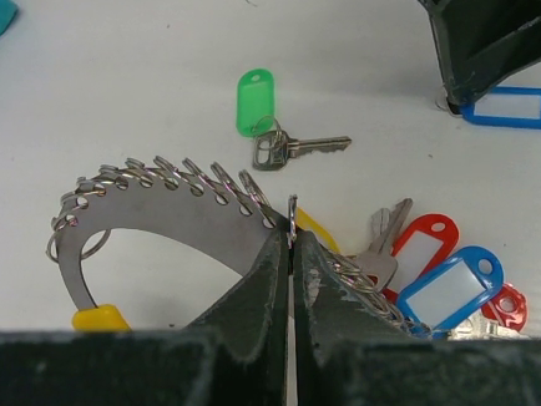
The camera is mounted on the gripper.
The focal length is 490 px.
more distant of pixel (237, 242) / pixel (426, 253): pixel (426, 253)
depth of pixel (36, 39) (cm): 37.1
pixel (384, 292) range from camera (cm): 19.6
